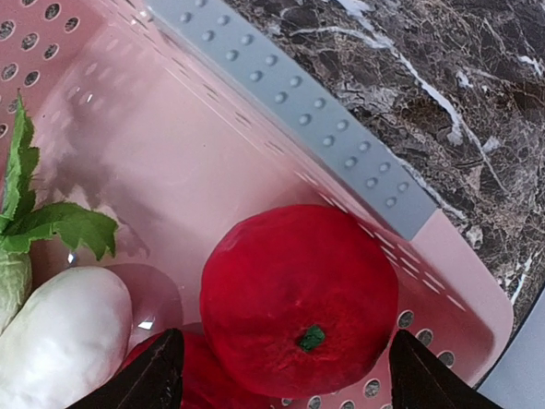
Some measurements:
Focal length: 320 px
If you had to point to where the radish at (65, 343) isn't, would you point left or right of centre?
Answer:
Right
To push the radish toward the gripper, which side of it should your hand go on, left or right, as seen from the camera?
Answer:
Left
